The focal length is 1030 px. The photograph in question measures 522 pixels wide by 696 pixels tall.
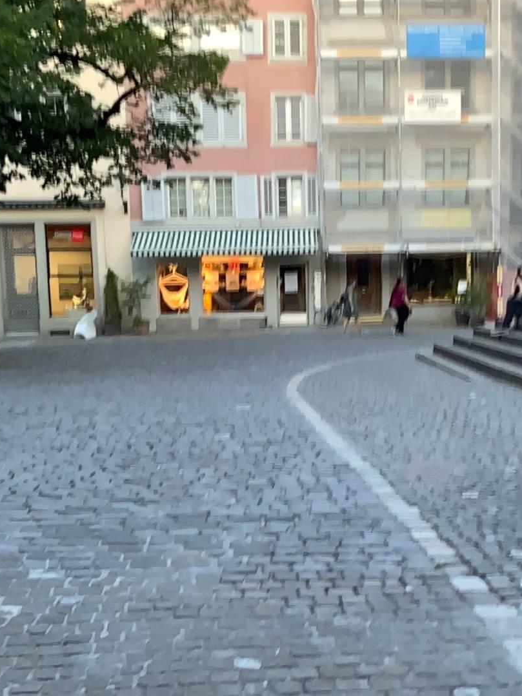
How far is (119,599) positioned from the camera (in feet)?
13.1

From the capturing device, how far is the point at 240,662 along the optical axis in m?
3.35

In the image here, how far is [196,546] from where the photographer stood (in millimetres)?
4720

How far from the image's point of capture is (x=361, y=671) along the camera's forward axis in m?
3.26

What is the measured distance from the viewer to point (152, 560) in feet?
14.8

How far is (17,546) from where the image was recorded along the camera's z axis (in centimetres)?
468

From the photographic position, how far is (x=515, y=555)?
445cm

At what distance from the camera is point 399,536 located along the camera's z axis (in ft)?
15.7
